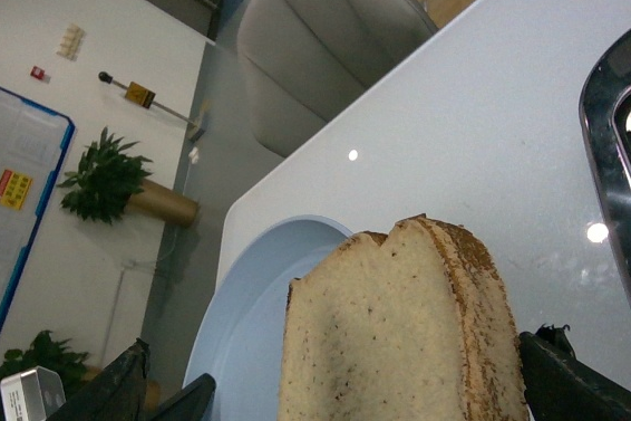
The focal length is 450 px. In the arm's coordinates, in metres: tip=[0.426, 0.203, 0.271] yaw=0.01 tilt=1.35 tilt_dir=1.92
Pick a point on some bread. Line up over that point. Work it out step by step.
Bread: at (396, 376)
Going straight down, the gripper lands at: (392, 373)
Gap right in the picture ≈ 0.001 m
Gap up in the picture ≈ -0.002 m
Picture right, in the arm's axes = (cos(yaw), sin(yaw)) = (cos(0.01), sin(0.01)) = (1.000, 0.010)
Picture up, in the arm's axes = (-sin(yaw), cos(yaw)) = (-0.010, 1.000)
Move = gap right × picture right + gap up × picture up = 0.001 × (1.000, 0.010) + (-0.002) × (-0.010, 1.000) = (0.001, -0.002) m
New position = tip + move = (0.426, 0.203) + (0.001, -0.002) = (0.427, 0.201) m
Distance to move = √(0.001² + (-0.002)²) = 0.002 m
Already lined up (within 0.02 m)? 0.002 < 0.02, so yes
